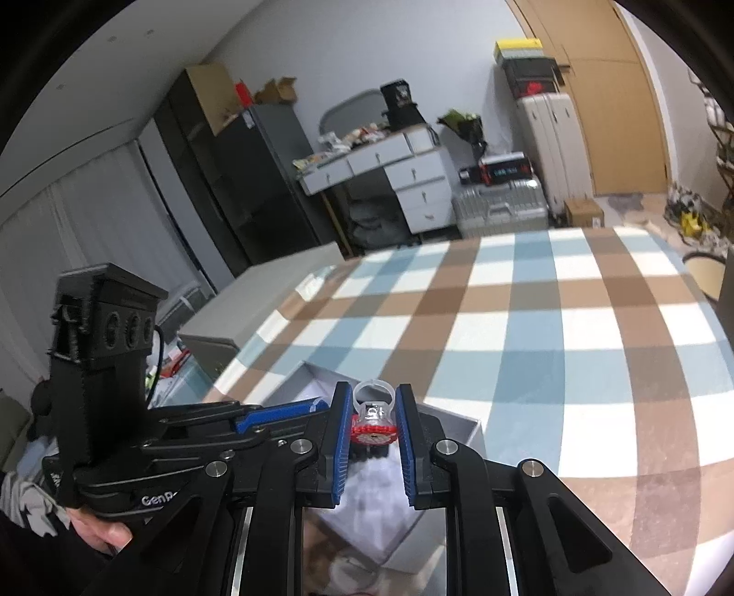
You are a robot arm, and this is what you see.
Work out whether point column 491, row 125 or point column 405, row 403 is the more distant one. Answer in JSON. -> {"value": "point column 491, row 125"}
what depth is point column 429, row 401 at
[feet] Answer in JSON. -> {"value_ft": 0.8}
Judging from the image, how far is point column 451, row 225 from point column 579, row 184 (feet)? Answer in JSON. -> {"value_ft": 2.7}
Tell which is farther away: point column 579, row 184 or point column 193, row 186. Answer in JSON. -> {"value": "point column 193, row 186"}
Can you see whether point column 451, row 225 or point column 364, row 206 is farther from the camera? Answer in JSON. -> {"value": "point column 364, row 206"}
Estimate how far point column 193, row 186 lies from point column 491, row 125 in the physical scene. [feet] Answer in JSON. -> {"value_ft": 8.7}
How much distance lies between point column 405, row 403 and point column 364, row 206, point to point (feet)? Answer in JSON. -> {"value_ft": 6.6}
